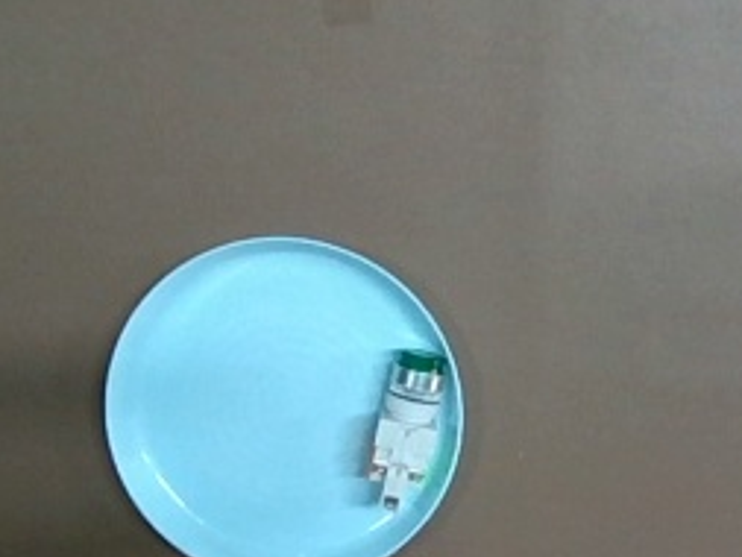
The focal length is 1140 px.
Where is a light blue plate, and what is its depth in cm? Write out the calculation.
Location: (244, 382)
Edges: (107, 411), (461, 411)
Span in pixels = 461 - 107 = 354 px
True span ≈ 18.5 cm
Depth = focal length · true span / span in pixels = 1140 · 18.5 / 354 = 59.6 cm
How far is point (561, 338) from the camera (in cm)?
59.8
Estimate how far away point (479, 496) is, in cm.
61.4
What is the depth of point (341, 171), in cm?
58.0
